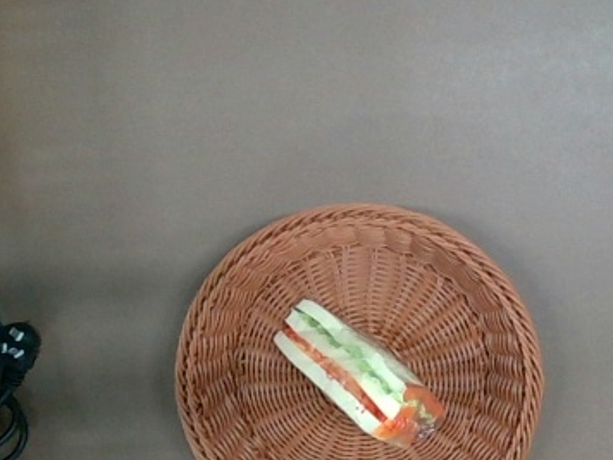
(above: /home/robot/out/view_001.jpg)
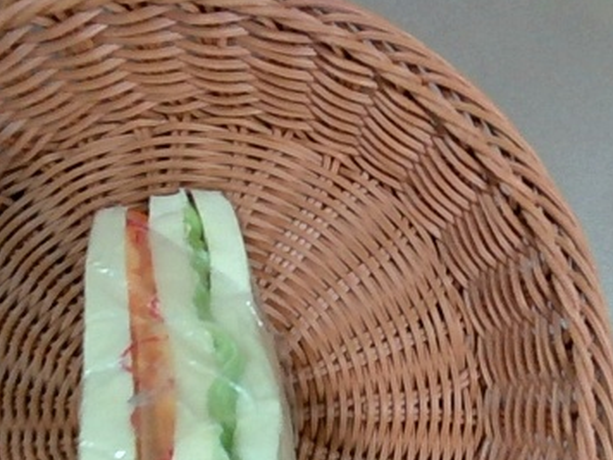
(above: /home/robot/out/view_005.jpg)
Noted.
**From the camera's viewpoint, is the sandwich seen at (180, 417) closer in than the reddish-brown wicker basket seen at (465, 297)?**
yep

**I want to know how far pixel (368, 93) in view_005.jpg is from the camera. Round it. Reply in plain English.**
Pixel (368, 93) in view_005.jpg sits 22 centimetres from the camera.

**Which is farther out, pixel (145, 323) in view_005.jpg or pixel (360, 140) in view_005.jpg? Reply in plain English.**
Between pixel (145, 323) in view_005.jpg and pixel (360, 140) in view_005.jpg, the one lying at greater depth is pixel (360, 140) in view_005.jpg.

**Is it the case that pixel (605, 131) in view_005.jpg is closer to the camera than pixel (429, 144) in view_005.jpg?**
nope

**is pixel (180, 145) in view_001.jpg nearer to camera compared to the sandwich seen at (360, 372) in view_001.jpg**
nope

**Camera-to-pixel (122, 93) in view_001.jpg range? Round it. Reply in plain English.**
Along the camera's viewing axis, pixel (122, 93) in view_001.jpg is 57 centimetres out.

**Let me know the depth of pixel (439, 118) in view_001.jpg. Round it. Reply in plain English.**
The scene depth at pixel (439, 118) in view_001.jpg is 55 centimetres.

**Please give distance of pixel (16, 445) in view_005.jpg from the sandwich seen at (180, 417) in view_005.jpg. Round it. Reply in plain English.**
The real-world distance between pixel (16, 445) in view_005.jpg and the sandwich seen at (180, 417) in view_005.jpg is approximately 12 centimetres.

